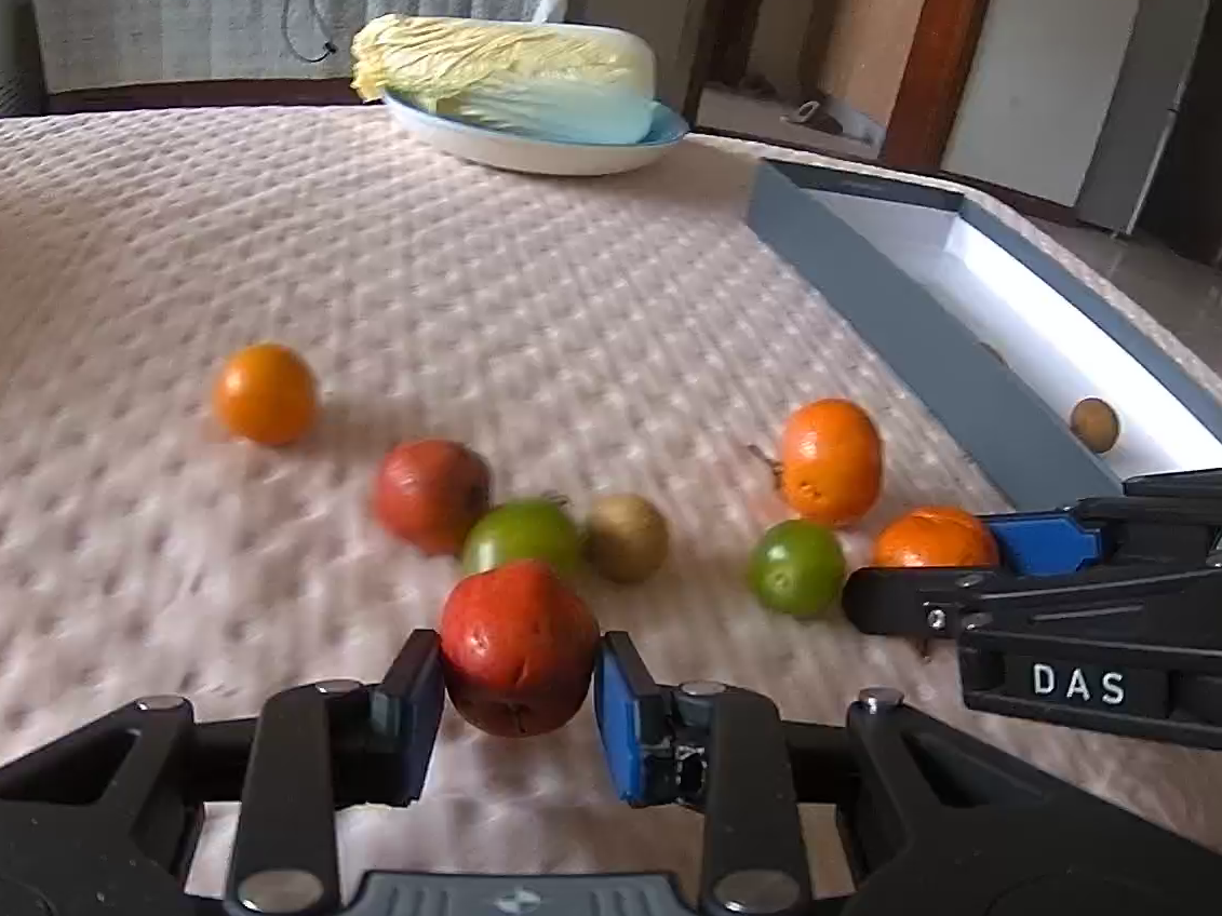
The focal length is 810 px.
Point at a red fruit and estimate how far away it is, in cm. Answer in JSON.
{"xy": [518, 640], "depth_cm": 13.8}
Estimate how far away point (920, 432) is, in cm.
30.1
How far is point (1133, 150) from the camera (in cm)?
248.5
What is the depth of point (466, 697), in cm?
14.0
